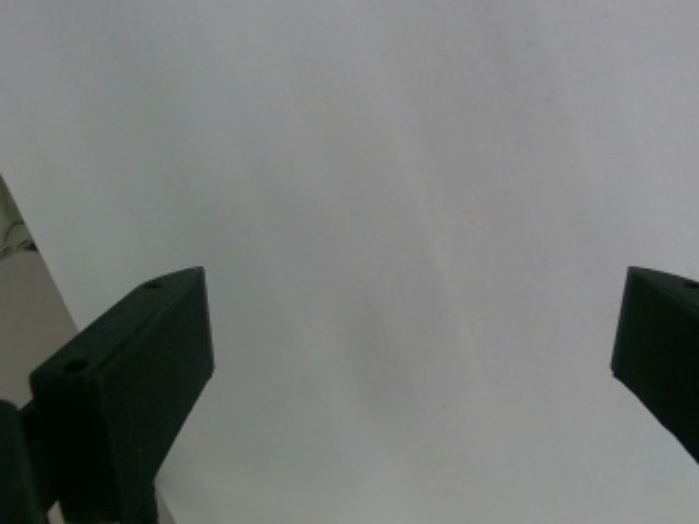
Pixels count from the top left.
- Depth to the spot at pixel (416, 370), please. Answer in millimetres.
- Approx. 255 millimeters
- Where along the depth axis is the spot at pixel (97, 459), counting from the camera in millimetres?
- Approx. 63 millimeters
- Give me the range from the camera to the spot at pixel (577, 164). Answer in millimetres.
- Approx. 239 millimeters
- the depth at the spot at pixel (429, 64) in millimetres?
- Approx. 232 millimeters
